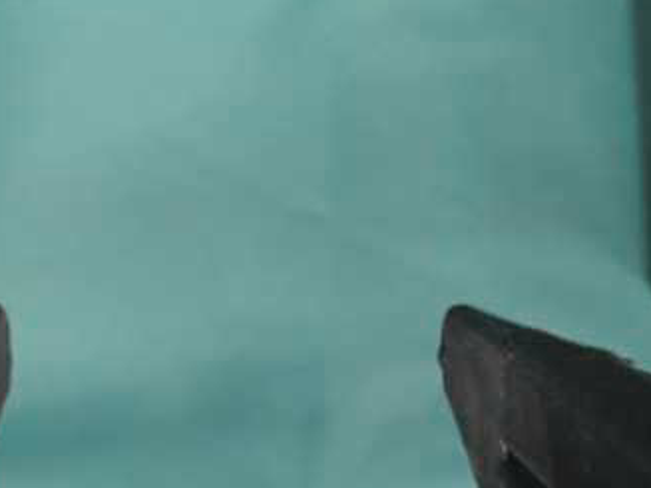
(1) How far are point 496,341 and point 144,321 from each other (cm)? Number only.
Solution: 34.3
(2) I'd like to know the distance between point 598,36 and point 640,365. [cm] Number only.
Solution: 13.6
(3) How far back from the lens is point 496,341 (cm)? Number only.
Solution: 14.4
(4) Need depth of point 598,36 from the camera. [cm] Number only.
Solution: 43.8
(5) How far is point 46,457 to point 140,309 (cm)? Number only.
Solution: 8.0
